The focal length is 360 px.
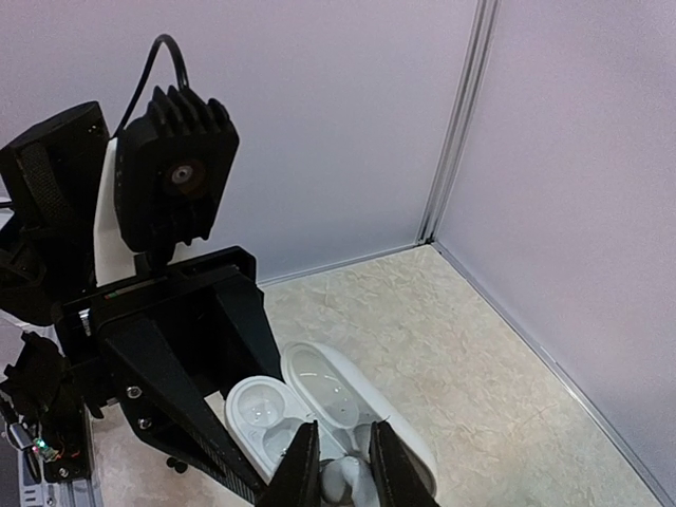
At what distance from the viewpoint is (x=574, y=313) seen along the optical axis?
523 mm

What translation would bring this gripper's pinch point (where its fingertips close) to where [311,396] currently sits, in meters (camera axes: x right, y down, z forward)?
(-0.010, -0.008, 0.013)

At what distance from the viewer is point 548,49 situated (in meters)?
0.45

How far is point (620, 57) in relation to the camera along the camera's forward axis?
1.151 ft

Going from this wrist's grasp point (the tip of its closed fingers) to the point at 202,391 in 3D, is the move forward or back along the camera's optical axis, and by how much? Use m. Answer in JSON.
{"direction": "forward", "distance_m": 0.065}

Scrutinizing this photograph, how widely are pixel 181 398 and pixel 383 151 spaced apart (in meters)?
0.59

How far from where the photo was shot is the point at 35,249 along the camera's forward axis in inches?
6.34

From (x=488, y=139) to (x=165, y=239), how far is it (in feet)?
2.12

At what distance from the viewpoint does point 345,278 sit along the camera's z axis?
66.6cm

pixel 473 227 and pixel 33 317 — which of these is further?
pixel 473 227

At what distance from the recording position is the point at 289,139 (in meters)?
0.54

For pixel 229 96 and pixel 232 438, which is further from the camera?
pixel 229 96

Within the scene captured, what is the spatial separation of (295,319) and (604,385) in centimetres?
54.9

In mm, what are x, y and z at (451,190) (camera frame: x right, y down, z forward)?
(240, -132, 742)

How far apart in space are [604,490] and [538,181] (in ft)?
1.71

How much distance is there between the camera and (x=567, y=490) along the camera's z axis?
36.4cm

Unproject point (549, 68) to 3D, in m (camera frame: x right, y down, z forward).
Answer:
(0.340, -0.298, 0.463)

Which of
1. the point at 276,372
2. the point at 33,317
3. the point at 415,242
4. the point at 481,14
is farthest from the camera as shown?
the point at 415,242

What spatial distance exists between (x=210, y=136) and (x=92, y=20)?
1.325 ft

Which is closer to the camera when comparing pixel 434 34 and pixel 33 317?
pixel 33 317

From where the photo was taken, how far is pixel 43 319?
0.594 feet

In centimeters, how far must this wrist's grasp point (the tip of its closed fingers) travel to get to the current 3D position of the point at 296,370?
2.8

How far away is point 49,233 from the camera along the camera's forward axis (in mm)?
162

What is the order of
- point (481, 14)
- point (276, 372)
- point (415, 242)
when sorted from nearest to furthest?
1. point (276, 372)
2. point (481, 14)
3. point (415, 242)

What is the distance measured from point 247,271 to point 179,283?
3.9 cm

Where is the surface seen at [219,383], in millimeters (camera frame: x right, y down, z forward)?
(-60, 66, 165)

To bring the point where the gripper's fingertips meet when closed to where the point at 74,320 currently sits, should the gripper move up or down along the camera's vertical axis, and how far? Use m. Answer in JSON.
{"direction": "up", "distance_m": 0.025}
